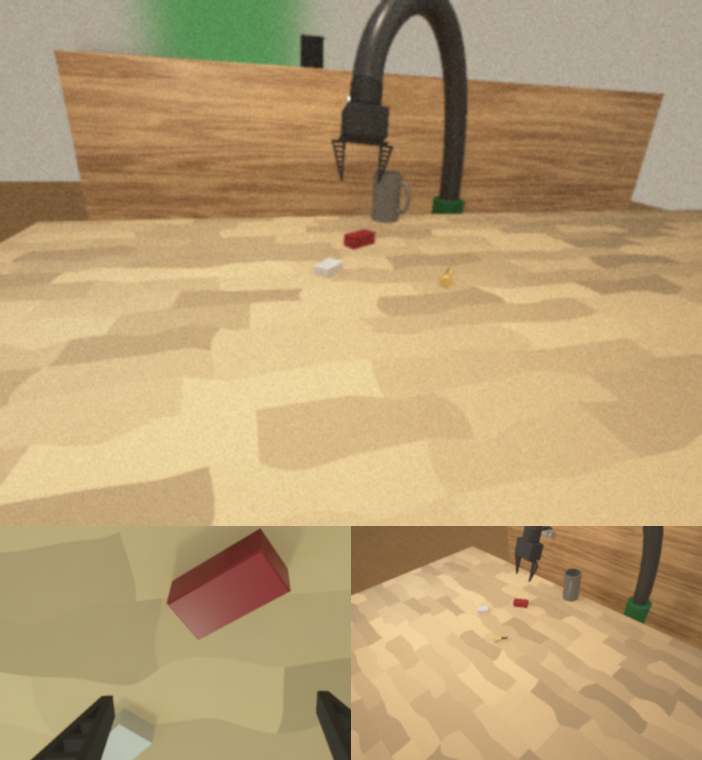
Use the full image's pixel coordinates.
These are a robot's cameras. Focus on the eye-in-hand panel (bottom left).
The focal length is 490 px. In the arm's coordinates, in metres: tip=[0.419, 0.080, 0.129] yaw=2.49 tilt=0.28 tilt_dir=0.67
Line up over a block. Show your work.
Block: at (229, 585)
Going straight down, the gripper lands at: (227, 543)
Error right in the image ≈ 0.002 m
Error up in the image ≈ -0.011 m
Image right, in the arm's axes = (cos(yaw), sin(yaw)) = (cos(2.49), sin(2.49)) = (-0.795, 0.606)
Image up, in the arm's axes = (-sin(yaw), cos(yaw)) = (-0.606, -0.795)
Move = error right × image right + error up × image up = 0.002 × (-0.795, 0.606) + (-0.011) × (-0.606, -0.795) = (0.005, 0.010) m
New position = tip + move = (0.419, 0.080) + (0.005, 0.010) = (0.424, 0.090) m
Distance to move = √(0.005² + 0.010²) = 0.011 m
Already lined up (within 0.02 m)? 0.011 < 0.02, so yes
